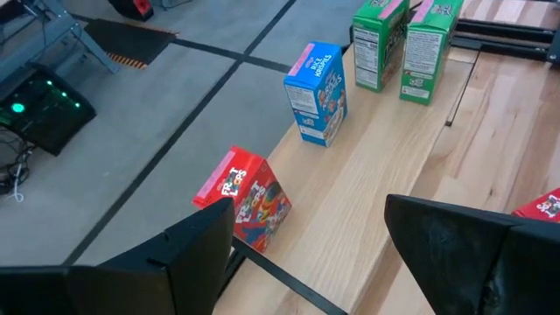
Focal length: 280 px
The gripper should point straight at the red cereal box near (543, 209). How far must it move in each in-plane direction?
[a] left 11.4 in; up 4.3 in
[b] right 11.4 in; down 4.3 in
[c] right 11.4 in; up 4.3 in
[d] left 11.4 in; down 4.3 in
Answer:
b
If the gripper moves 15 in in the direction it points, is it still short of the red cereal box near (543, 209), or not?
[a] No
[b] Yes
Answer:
a
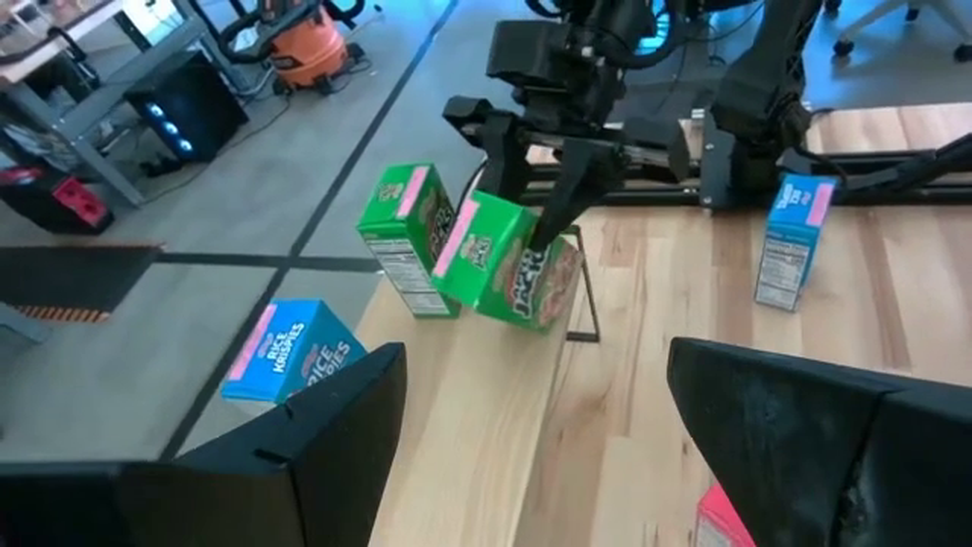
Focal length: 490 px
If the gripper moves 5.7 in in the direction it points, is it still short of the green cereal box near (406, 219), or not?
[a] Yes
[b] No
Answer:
a
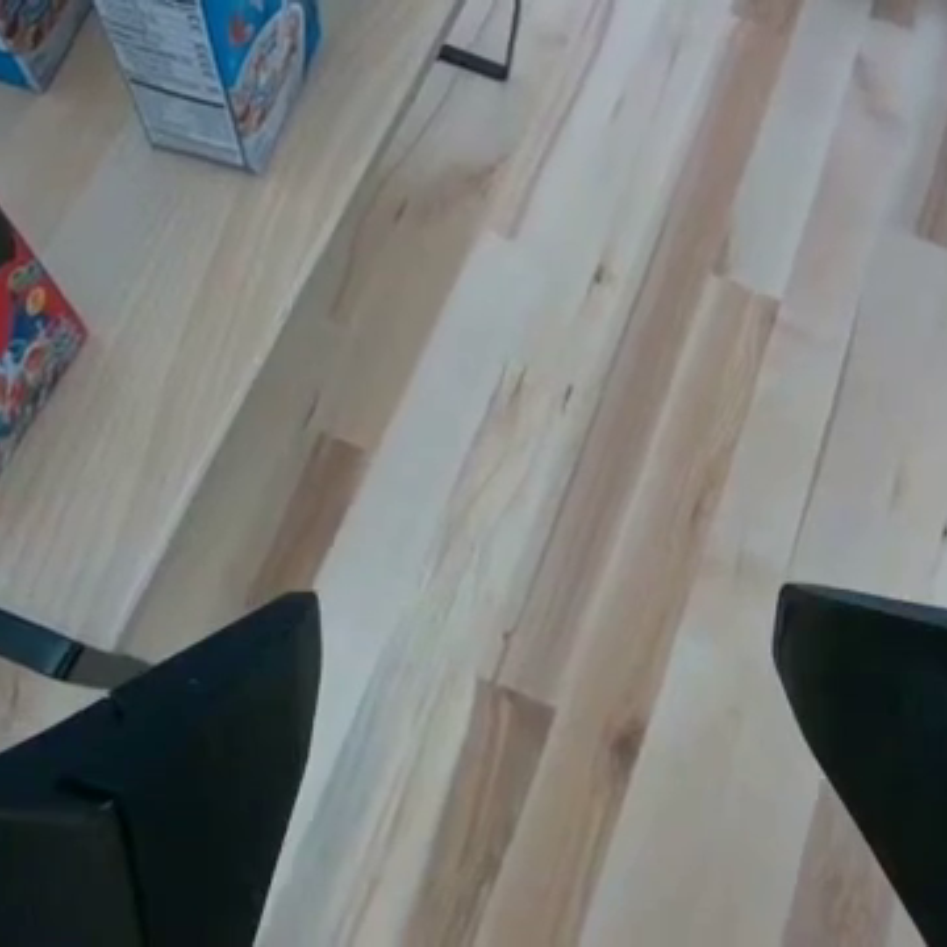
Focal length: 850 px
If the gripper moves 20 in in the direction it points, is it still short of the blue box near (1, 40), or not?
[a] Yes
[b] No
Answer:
b
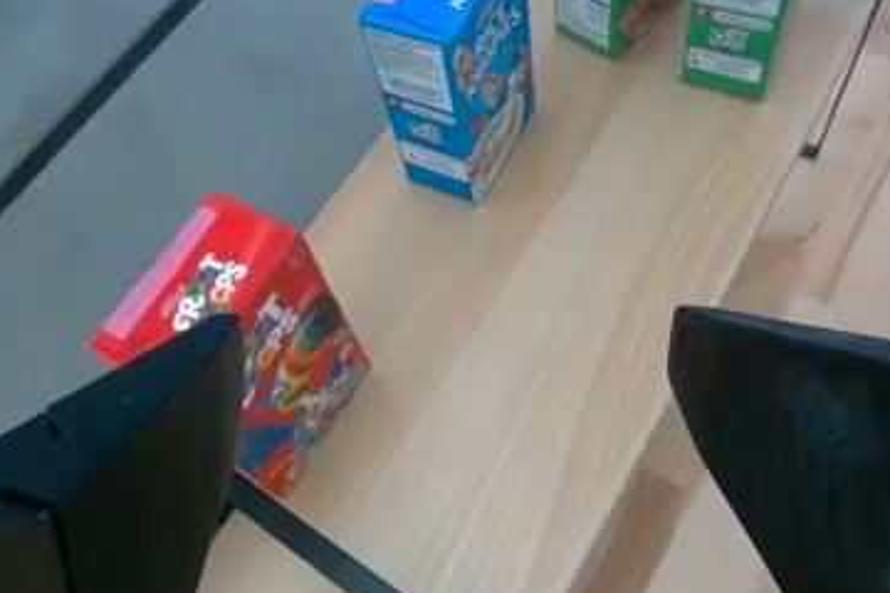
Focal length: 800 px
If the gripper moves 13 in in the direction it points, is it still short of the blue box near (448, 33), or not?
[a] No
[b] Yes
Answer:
a
